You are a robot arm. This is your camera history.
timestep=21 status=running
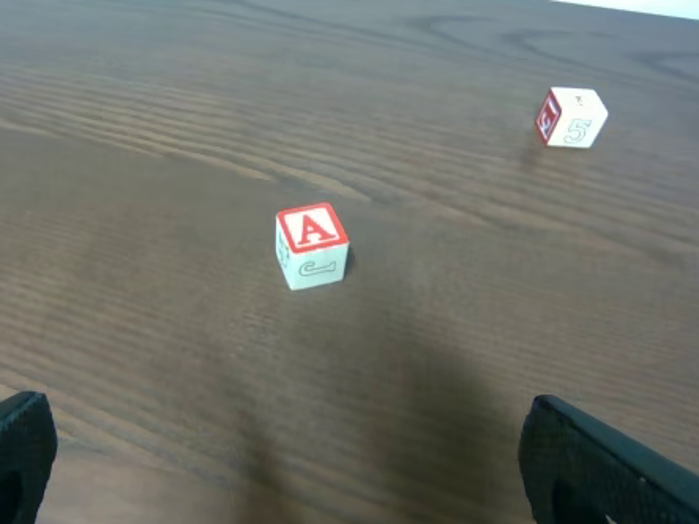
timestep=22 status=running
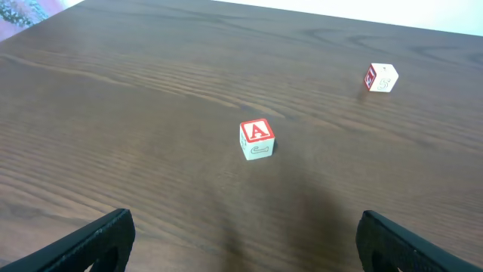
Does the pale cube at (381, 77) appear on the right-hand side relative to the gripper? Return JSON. {"answer": true}
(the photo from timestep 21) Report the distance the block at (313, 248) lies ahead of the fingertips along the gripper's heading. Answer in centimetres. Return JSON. {"answer_cm": 15}
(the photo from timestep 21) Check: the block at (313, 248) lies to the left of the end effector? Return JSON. {"answer": false}
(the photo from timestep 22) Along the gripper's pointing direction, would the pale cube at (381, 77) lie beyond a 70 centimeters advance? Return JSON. {"answer": false}
